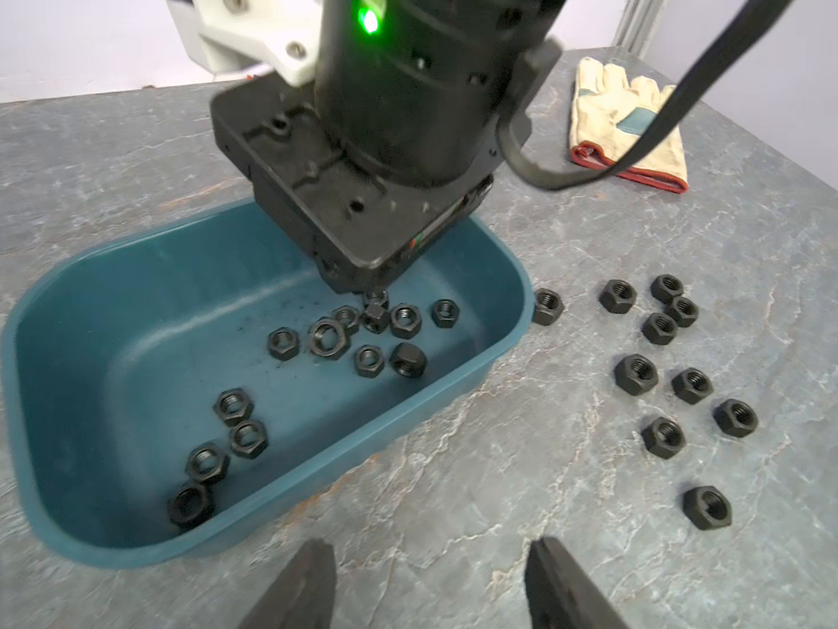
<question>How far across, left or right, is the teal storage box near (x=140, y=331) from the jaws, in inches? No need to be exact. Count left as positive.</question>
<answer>7</answer>
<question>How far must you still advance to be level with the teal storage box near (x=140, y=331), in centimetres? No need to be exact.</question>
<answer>15</answer>
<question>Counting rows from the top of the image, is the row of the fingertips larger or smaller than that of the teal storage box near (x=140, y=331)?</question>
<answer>larger</answer>
